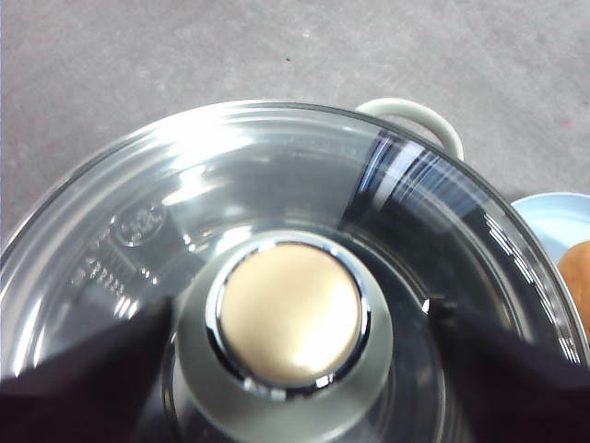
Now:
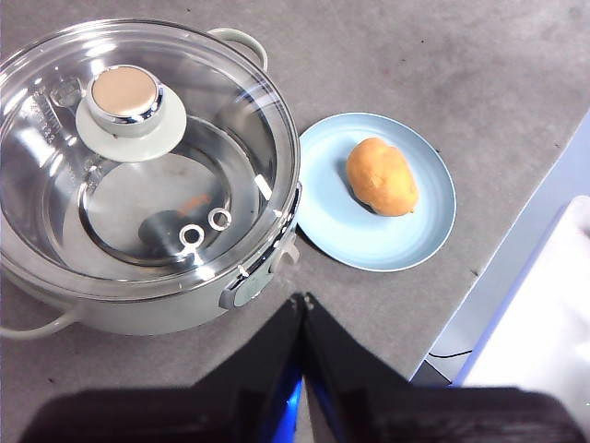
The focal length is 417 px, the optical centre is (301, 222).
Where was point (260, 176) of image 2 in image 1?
hidden
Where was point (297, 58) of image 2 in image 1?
[439, 113]
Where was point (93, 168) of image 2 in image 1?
hidden
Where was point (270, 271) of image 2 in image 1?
out of view
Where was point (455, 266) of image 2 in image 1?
out of view
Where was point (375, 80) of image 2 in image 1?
[554, 136]
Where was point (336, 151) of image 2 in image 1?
hidden
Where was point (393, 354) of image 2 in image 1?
out of view
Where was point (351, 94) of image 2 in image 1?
[524, 159]
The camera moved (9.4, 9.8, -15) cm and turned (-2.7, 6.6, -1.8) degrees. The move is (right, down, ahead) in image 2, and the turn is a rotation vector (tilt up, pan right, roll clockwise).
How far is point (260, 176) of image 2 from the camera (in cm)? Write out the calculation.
Same point in image 1: hidden, so can't triangulate
Depth by eye ≈ 39.8 cm
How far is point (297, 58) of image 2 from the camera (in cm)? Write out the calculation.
Same point in image 1: (439, 113)
Lens distortion: small
Without the rotation = (439, 113) rotated by (2.7, -6.6, 1.8) degrees = (392, 99)
Disparity in x = 392 − 297 = 95 px
Pixels from centre = 392 − 301 = 91 px
Depth = (focal length × move right − pixels from centre × move ahead) / disparity = (417 × 9.4 − 91 × (-15)) / 95 = (3919.8 − (-1365)) / 95 = 5284.8 / 95 = 55.6 cm
